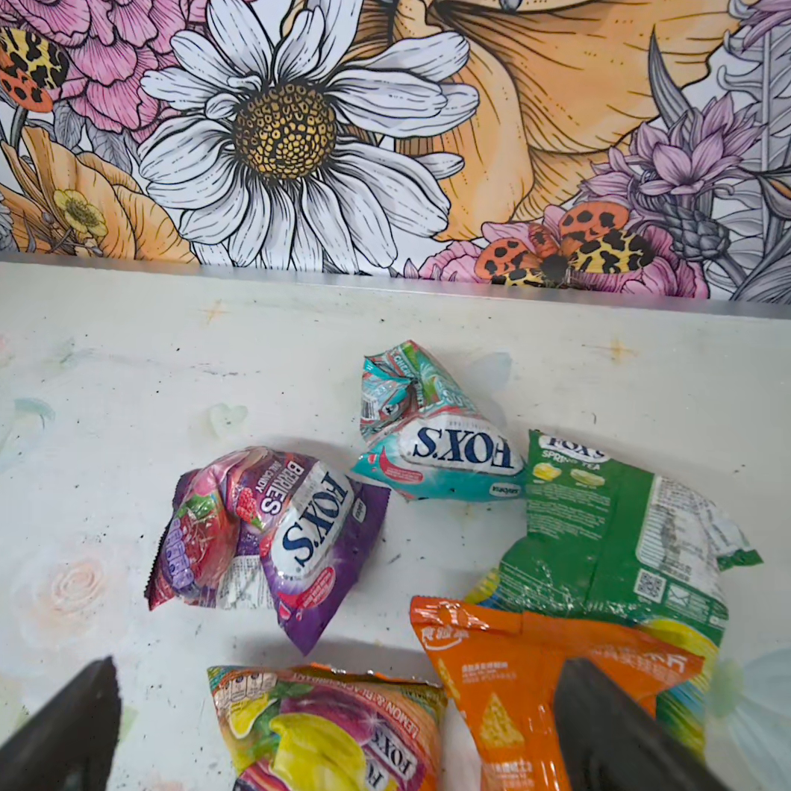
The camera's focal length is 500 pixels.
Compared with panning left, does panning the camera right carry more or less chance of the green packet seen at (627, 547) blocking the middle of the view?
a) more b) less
a)
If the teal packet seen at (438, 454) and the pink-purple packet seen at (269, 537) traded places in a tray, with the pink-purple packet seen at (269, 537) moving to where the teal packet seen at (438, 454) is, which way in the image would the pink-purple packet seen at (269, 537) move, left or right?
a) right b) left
a)
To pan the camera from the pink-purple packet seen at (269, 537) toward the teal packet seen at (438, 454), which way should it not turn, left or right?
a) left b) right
a)
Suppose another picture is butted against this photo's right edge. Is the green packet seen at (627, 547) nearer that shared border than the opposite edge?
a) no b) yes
b)
